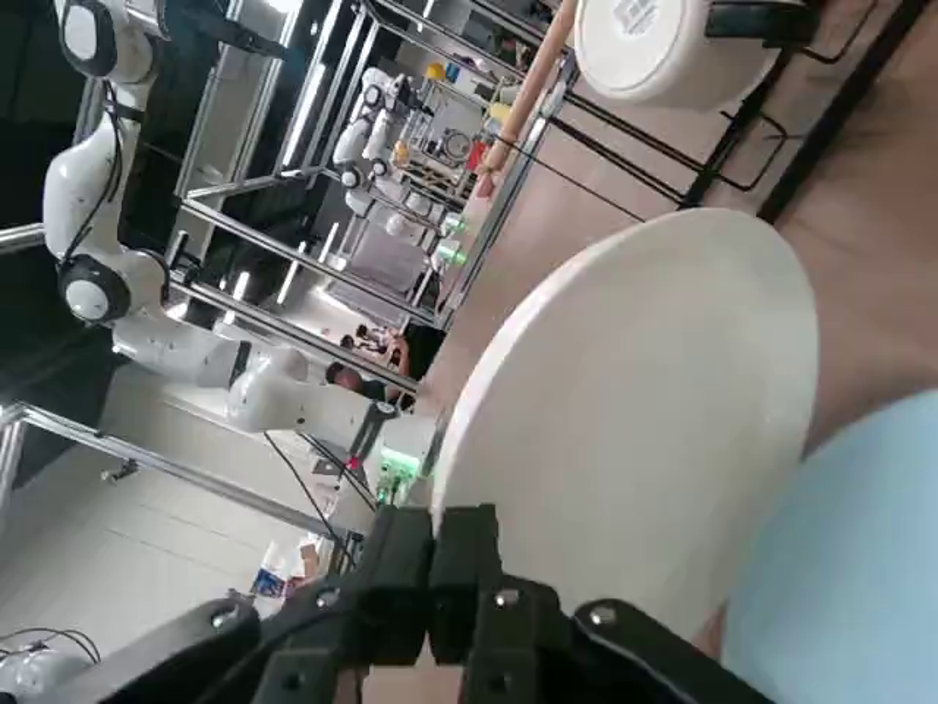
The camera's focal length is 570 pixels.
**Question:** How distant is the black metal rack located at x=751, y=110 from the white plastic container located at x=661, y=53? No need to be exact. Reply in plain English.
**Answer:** About 19 centimeters, straight-line.

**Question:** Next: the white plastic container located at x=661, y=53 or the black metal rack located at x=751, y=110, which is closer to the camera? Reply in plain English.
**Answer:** It's the white plastic container.

